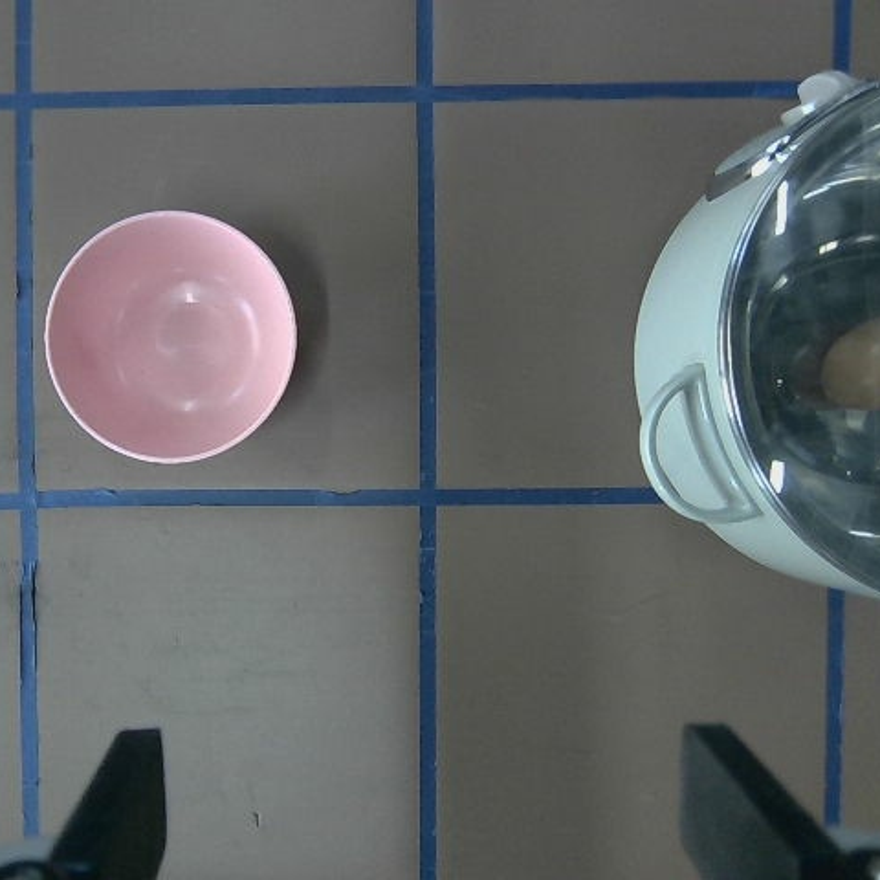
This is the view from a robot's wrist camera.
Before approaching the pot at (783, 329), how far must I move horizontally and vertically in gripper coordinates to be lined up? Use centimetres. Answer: right: 21.7 centimetres / up: 8.7 centimetres
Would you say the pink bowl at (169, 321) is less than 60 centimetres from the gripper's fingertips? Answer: yes
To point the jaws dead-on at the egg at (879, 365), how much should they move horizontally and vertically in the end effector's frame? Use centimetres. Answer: right: 26.4 centimetres / up: 6.8 centimetres
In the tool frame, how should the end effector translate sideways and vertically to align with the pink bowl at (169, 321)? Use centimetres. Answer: left: 12.0 centimetres / up: 9.2 centimetres
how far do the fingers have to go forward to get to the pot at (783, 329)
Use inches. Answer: 11.8 inches
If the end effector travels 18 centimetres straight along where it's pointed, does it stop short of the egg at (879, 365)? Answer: yes
